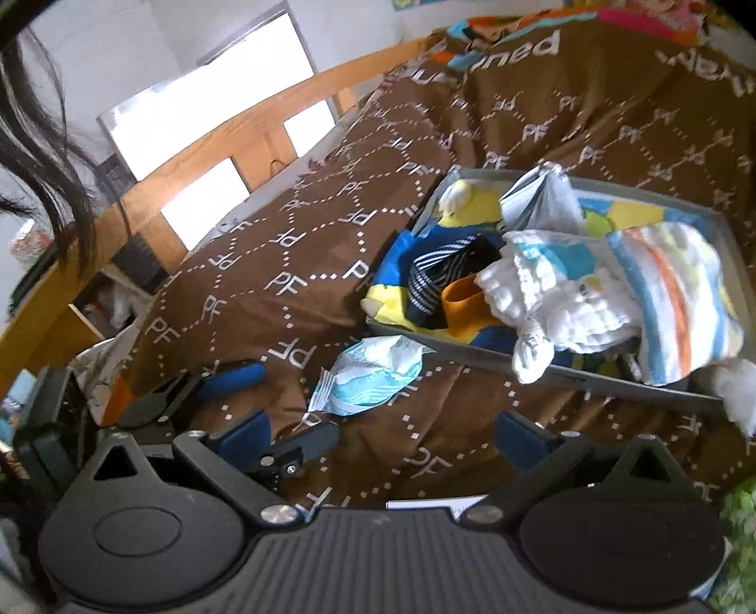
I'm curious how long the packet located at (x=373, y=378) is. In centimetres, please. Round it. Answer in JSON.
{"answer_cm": 9}
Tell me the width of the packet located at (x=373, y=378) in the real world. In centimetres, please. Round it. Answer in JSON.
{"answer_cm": 5}
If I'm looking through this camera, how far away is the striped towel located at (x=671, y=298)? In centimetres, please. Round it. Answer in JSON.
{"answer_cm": 17}
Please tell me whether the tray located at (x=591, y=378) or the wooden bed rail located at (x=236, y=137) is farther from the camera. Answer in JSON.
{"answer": "wooden bed rail"}
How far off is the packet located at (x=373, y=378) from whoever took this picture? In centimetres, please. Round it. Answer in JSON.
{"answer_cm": 25}
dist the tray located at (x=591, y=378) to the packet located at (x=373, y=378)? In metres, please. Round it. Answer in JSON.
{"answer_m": 0.16}
